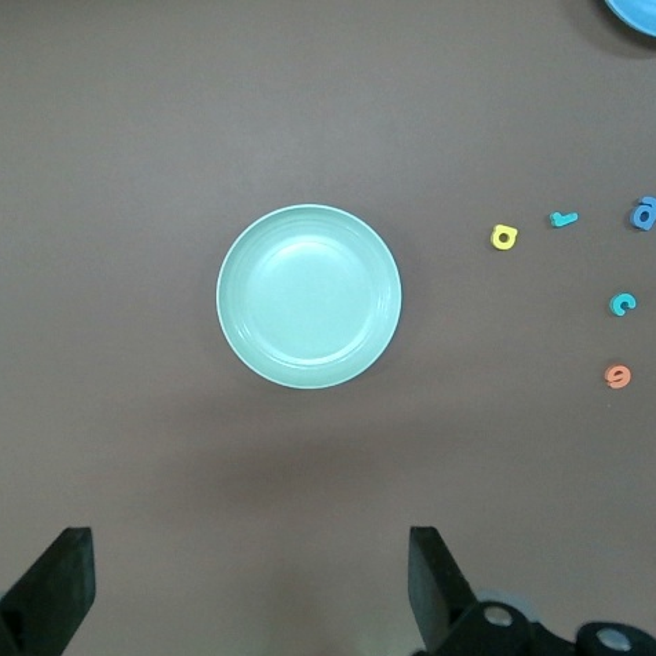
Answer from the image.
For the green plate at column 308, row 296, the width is 0.196 meters.
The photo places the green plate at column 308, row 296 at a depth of 0.590 meters.
